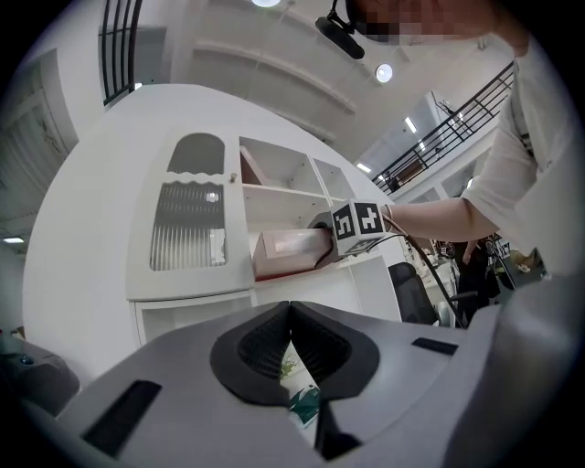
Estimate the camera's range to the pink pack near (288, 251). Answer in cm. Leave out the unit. 27.0
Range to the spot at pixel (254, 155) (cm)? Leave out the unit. 61.4
